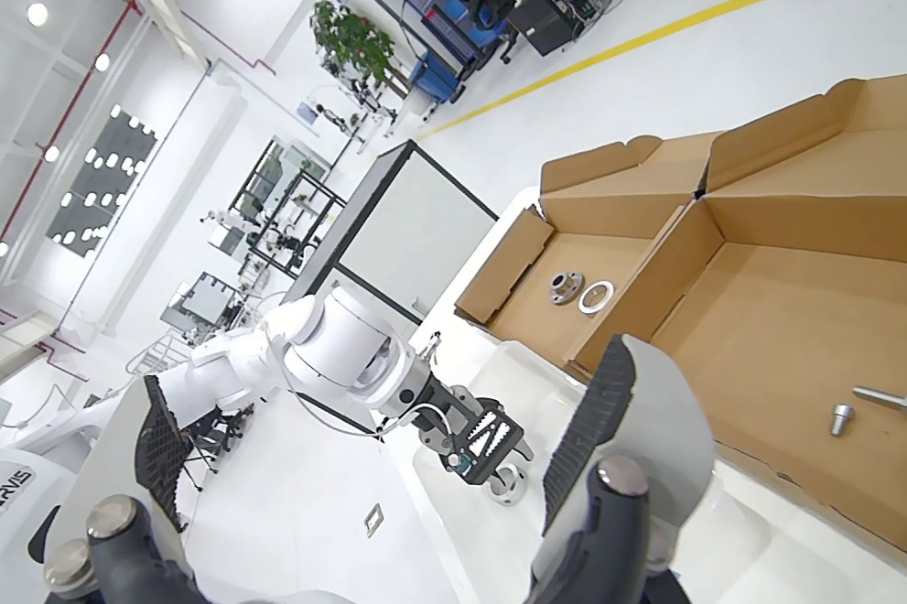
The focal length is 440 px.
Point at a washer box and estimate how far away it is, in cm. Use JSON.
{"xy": [606, 201], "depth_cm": 57.8}
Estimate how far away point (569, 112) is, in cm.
273.5
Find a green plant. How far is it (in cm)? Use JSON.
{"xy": [350, 40], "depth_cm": 490.1}
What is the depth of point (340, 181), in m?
5.46
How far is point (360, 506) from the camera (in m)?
2.33
